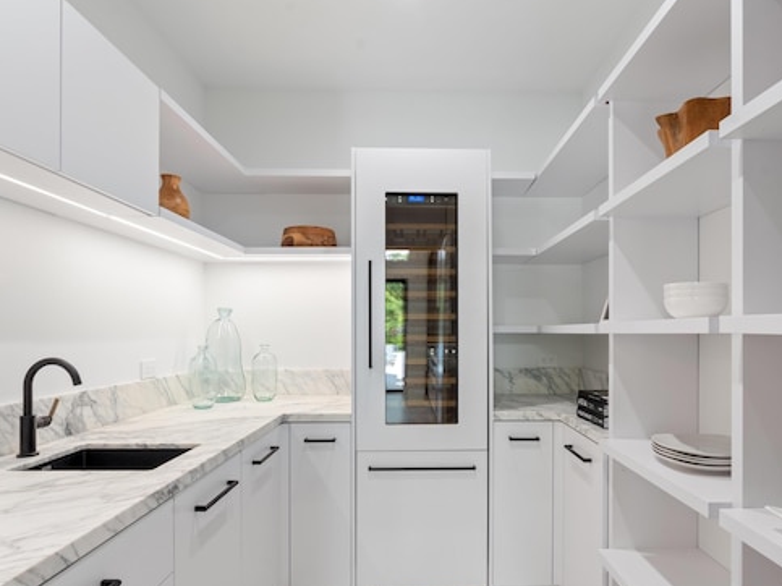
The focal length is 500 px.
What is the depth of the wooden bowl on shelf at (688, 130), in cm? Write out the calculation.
Endpoints: (658, 139), (731, 100)
Physical size ≈ 21.7 cm
Size in the image = √((731 − 658)² + (139 − 100)²) = 83 px
Distance = focal length × physical size / size in the image = 500 × 21.7 / 83 = 130.7 cm
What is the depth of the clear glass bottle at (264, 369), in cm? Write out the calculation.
Endpoints: (264, 344), (264, 401)
Physical size ≈ 31.5 cm
Size in the image = 401 − 344 = 57 px
Distance = focal length × physical size / size in the image = 500 × 31.5 / 57 = 276.3 cm
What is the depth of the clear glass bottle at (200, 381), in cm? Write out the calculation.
Endpoints: (202, 345), (202, 409)
Physical size ≈ 33.4 cm
Size in the image = 409 − 345 = 64 px
Distance = focal length × physical size / size in the image = 500 × 33.4 / 64 = 260.9 cm
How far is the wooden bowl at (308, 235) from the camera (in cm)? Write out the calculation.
Endpoints: (281, 236), (336, 236)
Physical size ≈ 29.5 cm
Size in the image = 336 − 281 = 55 px
Distance = focal length × physical size / size in the image = 500 × 29.5 / 55 = 268.2 cm
